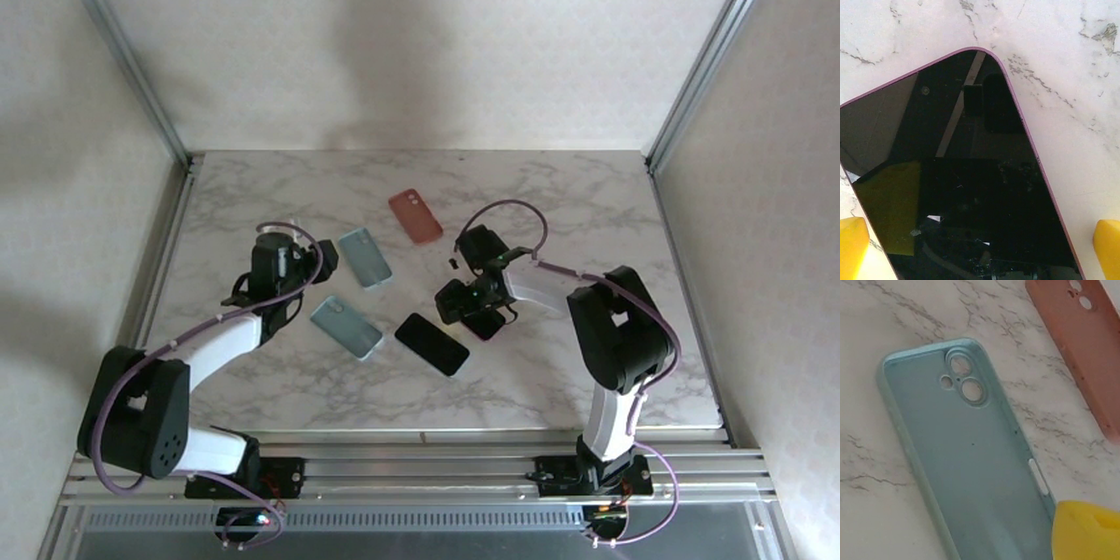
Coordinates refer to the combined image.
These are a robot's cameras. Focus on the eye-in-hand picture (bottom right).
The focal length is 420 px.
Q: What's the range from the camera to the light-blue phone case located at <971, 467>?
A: The camera sees the light-blue phone case located at <971, 467> at a depth of 246 millimetres.
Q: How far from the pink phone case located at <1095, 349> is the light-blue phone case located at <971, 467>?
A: Measured in 3D, the distance from the light-blue phone case located at <971, 467> to the pink phone case located at <1095, 349> is 160 millimetres.
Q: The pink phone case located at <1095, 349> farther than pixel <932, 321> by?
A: Measured from the camera, the pink phone case located at <1095, 349> sits behind pixel <932, 321> by 70 millimetres.
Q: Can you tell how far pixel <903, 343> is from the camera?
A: From where the picture was taken, pixel <903, 343> is about 254 millimetres away.
